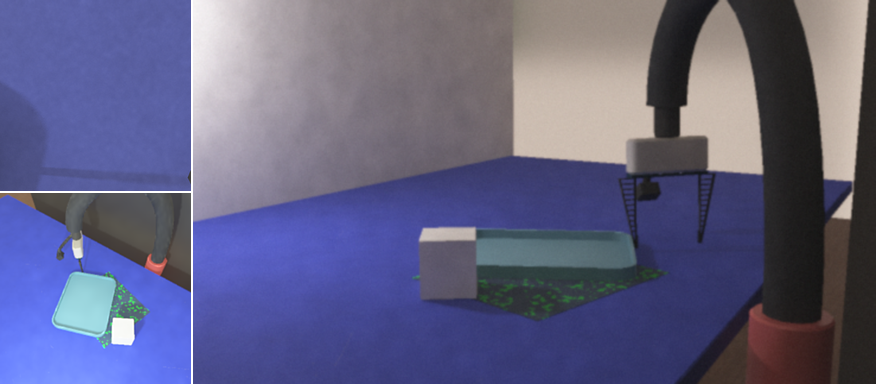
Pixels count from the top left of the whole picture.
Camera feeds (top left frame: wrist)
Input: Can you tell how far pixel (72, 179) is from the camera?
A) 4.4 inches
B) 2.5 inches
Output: A) 4.4 inches
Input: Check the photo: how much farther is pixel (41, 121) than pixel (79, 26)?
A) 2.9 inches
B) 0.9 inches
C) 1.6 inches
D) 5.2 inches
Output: B) 0.9 inches
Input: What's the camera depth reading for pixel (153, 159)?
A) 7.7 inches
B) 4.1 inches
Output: B) 4.1 inches
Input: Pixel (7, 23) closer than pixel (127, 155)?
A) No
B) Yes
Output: B) Yes
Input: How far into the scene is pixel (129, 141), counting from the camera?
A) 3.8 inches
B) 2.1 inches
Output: A) 3.8 inches
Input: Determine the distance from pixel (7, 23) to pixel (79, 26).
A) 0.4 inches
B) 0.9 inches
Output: B) 0.9 inches
